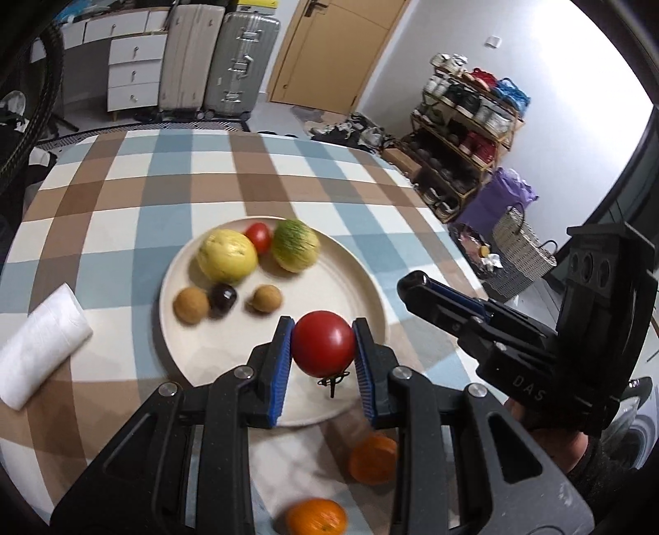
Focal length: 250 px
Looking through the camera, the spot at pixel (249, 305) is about 0.229m away.
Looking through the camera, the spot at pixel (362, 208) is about 0.414m away.
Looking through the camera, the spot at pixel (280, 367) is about 0.082m away.
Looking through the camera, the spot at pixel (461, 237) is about 0.928m away.
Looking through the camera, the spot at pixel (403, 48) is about 1.868m away.
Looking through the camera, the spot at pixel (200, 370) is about 0.171m away.
